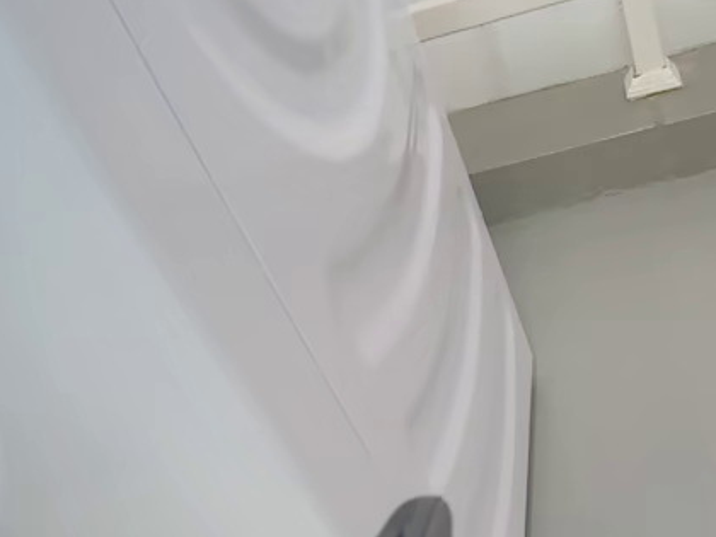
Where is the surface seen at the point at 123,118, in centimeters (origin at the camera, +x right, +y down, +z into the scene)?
(-7.1, -4.4, 30.7)

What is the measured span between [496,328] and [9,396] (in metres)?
0.45

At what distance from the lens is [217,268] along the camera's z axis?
0.33 m

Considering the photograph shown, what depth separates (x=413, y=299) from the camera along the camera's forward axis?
524 mm

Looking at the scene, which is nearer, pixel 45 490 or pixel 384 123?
pixel 45 490

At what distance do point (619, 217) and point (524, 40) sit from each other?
35.6 centimetres

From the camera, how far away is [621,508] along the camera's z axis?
0.63 meters

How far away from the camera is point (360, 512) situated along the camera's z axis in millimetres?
378

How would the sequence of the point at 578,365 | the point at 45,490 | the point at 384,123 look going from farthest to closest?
1. the point at 578,365
2. the point at 384,123
3. the point at 45,490

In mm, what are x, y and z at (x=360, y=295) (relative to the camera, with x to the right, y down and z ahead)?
(0, 14, 451)

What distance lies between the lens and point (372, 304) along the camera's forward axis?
1.516 feet

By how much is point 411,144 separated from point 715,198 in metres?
0.57

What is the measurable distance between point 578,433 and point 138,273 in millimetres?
520

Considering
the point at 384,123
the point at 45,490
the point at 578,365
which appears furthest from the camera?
the point at 578,365

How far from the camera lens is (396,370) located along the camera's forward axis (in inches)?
18.44

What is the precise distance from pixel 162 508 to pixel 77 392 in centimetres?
6.1

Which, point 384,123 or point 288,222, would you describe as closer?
point 288,222

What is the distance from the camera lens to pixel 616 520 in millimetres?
626

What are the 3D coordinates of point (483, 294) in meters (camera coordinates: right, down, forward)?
(0.099, 0.019, 0.709)

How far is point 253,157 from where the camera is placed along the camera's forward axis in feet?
1.25

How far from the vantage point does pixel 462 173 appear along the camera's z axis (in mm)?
747

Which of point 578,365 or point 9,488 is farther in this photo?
point 578,365

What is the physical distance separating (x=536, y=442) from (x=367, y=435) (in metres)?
0.38
